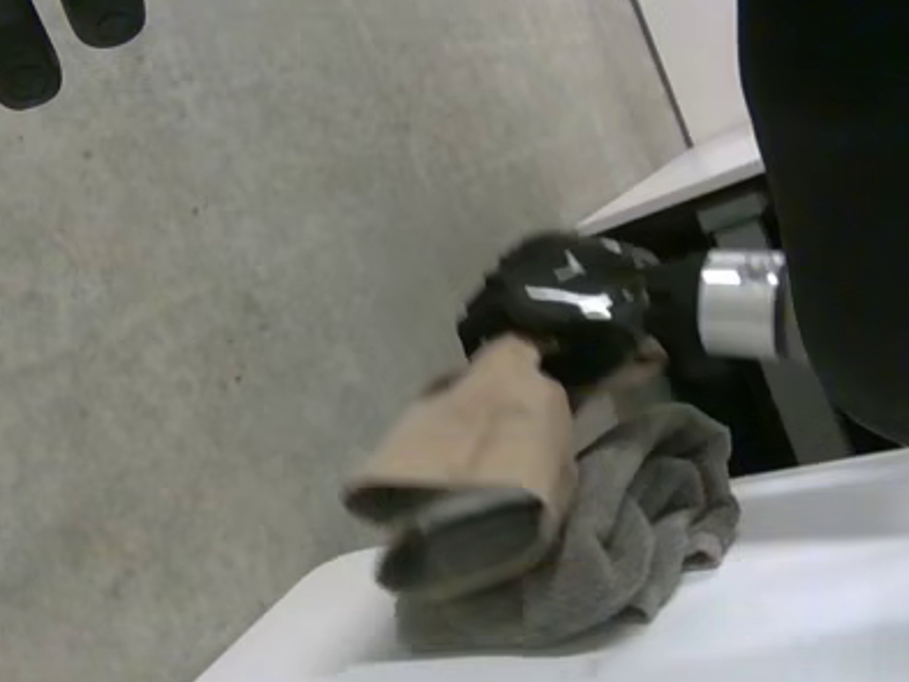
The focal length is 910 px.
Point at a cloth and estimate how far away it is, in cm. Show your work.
Position in the image: (655, 516)
Opposite edges: (472, 648), (729, 447)
Size in the image = √((729 − 472)² + (648 − 447)²) = 326 px
Real size ≈ 23.0 cm
Depth = focal length × real size / size in the image = 910 × 23.0 / 326 = 64.2 cm
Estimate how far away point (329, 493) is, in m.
0.99
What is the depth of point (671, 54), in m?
2.50
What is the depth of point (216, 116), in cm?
101.4
